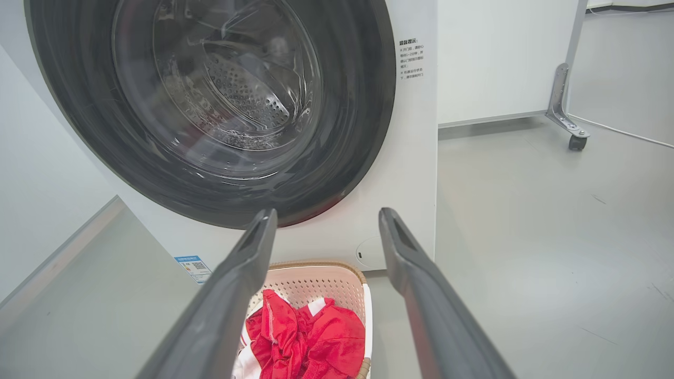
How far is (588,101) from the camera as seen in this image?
1053 millimetres

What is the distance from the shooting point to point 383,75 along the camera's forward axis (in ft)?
1.077

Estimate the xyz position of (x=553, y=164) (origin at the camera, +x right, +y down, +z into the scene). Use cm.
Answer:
(69.3, -14.8, 81.4)

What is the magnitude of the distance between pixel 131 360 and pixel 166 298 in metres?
0.169

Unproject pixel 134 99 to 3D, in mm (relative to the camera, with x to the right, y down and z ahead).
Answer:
(-318, -175, 398)

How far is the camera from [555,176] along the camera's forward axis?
77.2 cm

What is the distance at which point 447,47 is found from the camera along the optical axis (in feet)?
2.711

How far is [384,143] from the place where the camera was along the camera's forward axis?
400 millimetres

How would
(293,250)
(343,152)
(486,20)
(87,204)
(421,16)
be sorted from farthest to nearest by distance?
1. (87,204)
2. (486,20)
3. (293,250)
4. (343,152)
5. (421,16)

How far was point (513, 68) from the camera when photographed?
0.843m

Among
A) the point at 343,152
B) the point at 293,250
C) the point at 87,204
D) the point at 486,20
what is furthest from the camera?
the point at 87,204

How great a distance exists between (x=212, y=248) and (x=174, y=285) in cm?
31.0

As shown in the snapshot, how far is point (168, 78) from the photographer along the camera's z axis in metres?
0.401

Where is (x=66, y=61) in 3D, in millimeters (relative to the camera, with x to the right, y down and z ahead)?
(-374, -206, 336)

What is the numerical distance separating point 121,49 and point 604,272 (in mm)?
935

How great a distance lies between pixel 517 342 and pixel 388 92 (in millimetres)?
478

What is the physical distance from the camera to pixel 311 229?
1.700ft

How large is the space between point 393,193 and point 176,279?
699 mm

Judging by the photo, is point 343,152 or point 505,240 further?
point 505,240

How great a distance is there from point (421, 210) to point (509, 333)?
27.5cm

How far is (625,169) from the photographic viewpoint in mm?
721

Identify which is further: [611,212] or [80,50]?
[611,212]

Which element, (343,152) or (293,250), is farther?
(293,250)
